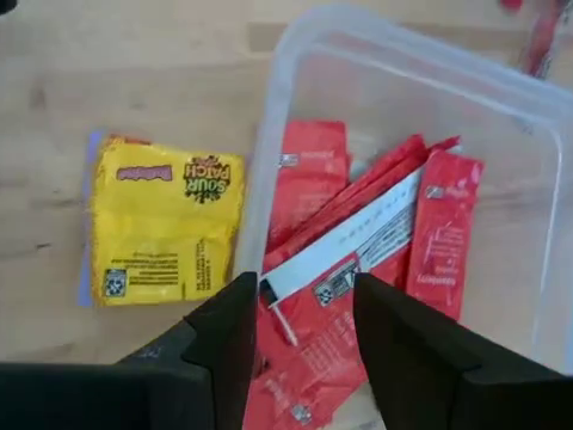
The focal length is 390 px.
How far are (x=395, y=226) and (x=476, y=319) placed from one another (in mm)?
107

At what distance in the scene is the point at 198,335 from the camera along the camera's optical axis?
66mm

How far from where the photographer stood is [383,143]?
0.788 feet

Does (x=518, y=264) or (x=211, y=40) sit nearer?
(x=211, y=40)

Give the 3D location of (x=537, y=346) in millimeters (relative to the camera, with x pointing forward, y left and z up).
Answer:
(304, -190, -100)

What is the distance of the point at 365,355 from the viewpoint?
9.2 cm

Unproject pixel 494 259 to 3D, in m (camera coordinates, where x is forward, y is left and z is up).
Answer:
(0.281, -0.146, -0.032)

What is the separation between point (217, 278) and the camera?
193 millimetres

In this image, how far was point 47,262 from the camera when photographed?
0.171 m

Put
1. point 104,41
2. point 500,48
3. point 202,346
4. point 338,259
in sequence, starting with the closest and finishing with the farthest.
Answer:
point 202,346 < point 104,41 < point 338,259 < point 500,48

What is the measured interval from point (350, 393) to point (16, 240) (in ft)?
0.638

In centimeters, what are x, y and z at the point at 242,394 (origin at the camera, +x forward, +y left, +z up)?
(8.3, 1.0, -3.9)

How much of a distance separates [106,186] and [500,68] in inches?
10.48

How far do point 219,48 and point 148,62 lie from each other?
3.7 centimetres

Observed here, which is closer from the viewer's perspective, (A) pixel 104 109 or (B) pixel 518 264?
(A) pixel 104 109

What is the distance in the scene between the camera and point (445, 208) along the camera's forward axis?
244 millimetres

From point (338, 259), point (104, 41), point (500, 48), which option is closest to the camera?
point (104, 41)

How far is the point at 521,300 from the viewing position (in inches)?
11.57

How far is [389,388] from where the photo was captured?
0.080 metres

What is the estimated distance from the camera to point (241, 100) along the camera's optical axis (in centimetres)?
20.6

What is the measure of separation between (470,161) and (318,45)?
12.0 centimetres
